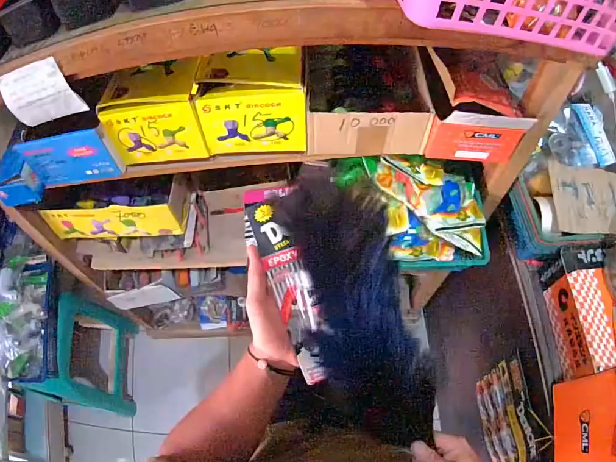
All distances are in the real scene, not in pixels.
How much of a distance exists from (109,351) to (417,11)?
4.371ft

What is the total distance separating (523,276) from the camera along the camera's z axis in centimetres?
65.9

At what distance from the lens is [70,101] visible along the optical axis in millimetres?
386

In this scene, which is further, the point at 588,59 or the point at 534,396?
the point at 534,396

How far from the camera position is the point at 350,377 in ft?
1.160

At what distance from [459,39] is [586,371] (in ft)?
1.865

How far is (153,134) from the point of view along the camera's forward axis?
0.509 metres

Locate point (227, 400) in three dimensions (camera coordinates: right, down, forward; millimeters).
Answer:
(-83, 167, 341)

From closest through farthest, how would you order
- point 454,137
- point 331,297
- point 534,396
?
point 331,297 < point 454,137 < point 534,396

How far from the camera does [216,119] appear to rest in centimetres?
50.5

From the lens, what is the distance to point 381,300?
34.7 cm

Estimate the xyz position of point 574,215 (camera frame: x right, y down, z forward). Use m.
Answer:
(0.478, -0.028, 0.553)

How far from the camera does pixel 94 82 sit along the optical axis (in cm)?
43.5

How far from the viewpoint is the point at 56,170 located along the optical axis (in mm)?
522

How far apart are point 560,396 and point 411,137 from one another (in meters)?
0.529

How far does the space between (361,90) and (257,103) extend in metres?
0.210

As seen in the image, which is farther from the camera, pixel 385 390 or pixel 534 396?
pixel 534 396

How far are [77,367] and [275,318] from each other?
1.087 m

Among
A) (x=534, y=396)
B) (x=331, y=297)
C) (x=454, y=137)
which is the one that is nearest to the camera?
(x=331, y=297)

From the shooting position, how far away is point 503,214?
2.335ft

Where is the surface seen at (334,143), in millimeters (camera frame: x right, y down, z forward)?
(39, -132, 555)

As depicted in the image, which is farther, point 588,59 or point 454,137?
point 454,137

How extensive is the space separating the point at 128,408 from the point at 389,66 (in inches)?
55.68
